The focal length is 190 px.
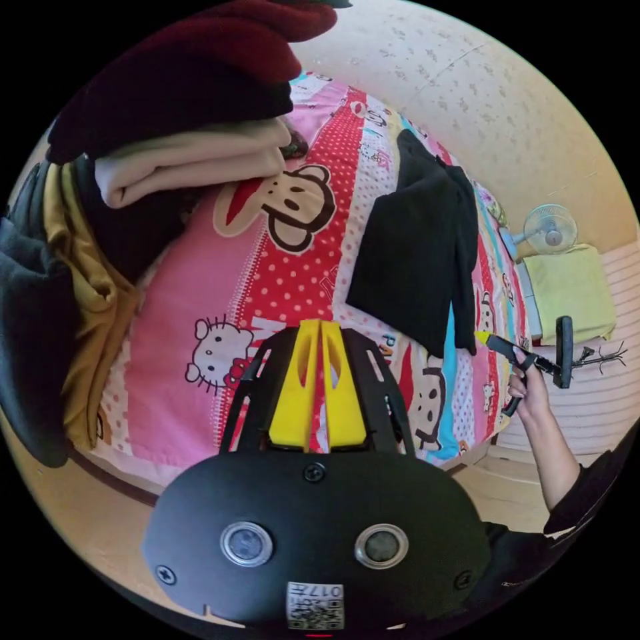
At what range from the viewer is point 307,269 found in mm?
242

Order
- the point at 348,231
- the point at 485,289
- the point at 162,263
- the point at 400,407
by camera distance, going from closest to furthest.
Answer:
the point at 400,407, the point at 162,263, the point at 348,231, the point at 485,289

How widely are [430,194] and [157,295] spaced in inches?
22.17

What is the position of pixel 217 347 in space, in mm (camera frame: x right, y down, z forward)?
(-115, 22, 185)

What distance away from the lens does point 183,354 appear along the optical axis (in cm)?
16.6

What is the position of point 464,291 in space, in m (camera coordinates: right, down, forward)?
(0.351, -0.087, 0.384)

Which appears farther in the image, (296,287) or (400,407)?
(296,287)

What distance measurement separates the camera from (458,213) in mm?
435

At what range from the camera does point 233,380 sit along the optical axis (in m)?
0.182

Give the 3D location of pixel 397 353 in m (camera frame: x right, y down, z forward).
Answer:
(0.116, 0.041, 0.275)

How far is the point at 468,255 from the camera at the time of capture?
42.1cm

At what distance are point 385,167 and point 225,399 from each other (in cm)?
57.7

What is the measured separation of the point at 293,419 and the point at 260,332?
15.5 centimetres

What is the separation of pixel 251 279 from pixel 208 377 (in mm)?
123

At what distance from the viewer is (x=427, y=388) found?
0.291 metres

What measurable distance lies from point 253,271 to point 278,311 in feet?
0.195

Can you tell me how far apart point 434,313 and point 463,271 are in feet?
0.662

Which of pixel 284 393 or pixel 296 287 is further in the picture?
pixel 296 287

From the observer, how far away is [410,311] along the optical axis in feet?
0.971

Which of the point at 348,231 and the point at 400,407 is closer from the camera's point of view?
the point at 400,407

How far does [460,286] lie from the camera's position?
15.40 inches

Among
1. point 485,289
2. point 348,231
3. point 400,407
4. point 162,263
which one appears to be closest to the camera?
point 400,407

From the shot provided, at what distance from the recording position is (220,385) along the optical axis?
0.175 meters
